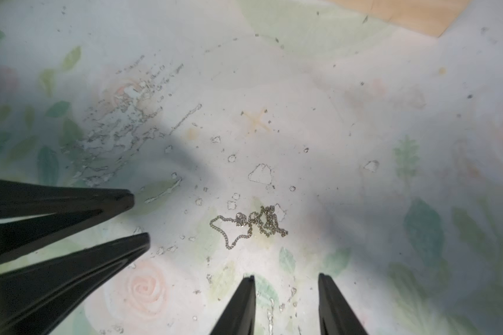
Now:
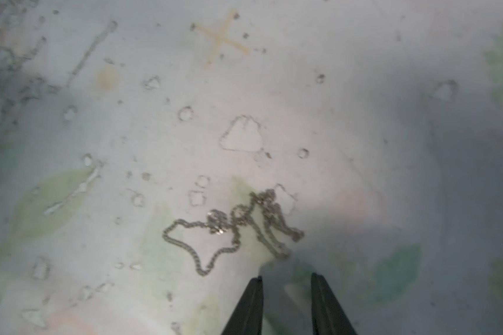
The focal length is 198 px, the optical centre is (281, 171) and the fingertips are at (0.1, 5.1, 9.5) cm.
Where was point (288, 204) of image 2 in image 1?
[281, 215]
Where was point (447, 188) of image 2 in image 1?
[368, 218]
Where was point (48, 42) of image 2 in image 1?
[163, 110]
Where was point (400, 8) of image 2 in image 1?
[352, 119]
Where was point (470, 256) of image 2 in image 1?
[378, 258]
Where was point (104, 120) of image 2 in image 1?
[187, 155]
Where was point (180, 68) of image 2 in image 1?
[232, 134]
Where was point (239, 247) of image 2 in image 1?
[250, 235]
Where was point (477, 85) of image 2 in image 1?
[389, 165]
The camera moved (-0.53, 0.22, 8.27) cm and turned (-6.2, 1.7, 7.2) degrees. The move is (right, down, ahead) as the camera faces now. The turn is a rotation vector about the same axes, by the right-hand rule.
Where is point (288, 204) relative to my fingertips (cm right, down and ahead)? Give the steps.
Match in image 1: (281, 215)
Lens distortion: small, but non-square pixels can throw off triangulation
Depth by eye ≈ 9.9 cm
Right of the camera ≈ 0.4 cm
Down from the camera ≈ 1.5 cm
Offset = (right, down, depth) − fingertips = (0.4, 1.5, 9.9) − (0.1, 5.1, 9.5) = (0.3, -3.6, 0.4) cm
Between the fingers? no
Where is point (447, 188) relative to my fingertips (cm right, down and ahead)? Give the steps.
Match in image 1: (368, 218)
Lens distortion: small
With the camera's turn undone = (368, 218) rotated by (6.2, -1.7, -7.2) degrees = (363, 185)
Parallax in x = 363 − 447 = -84 px
Pixels from centre = 363 − 281 = 82 px
Depth = (focal length × move right − pixels from centre × move ahead) / parallax = (198 × (-0.53) − 82 × 8.27) / (-84) = (-104.94 − 678.14) / (-84) = -783.08 / (-84) = 9.3 cm
Right of the camera = (x − centre x) × depth / focal length = (447 − 281) × 9.3 / 198 = 7.8 cm
Down from the camera = (y − centre y) × depth / focal length = (188 − 171) × 9.3 / 198 = 0.8 cm
Offset = (right, down, depth) − fingertips = (7.8, 0.8, 9.3) − (0.1, 5.1, 9.5) = (7.7, -4.3, -0.2) cm
Between the fingers? no
